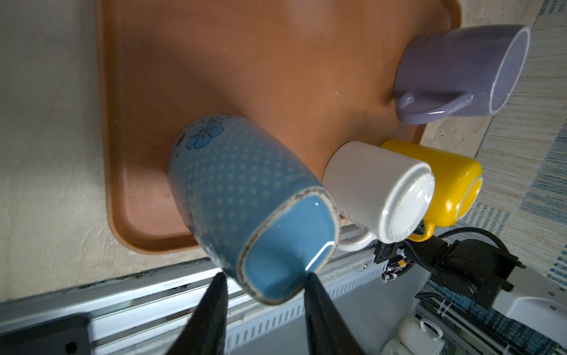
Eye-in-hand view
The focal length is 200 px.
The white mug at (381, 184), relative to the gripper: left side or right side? Right.
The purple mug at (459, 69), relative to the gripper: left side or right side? Right.
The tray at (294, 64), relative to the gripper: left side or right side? Right.
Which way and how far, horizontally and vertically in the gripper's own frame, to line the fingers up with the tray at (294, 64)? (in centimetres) 2.1 cm right / 8.8 cm up.
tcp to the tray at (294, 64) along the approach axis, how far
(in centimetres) 13.0 cm.
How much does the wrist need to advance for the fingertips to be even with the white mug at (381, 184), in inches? 3.7 in.
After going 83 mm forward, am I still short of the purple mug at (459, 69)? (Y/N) Y.
